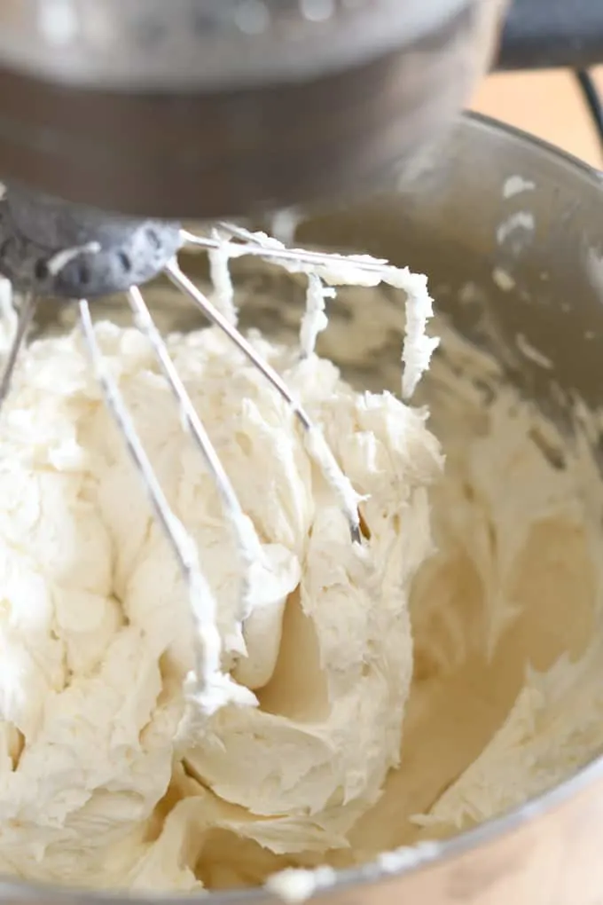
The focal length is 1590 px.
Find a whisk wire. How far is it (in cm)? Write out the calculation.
Location: (199, 441)
Opposite edges: (135, 286), (246, 615)
Size in the image = √((246 − 135)² + (615 − 286)²) = 347 px
True size ≈ 7.5 cm
Depth = focal length × true size / size in the image = 1590 × 7.5 / 347 = 34.4 cm
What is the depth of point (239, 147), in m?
0.25
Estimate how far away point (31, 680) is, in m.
0.41
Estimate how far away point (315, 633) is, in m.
0.42
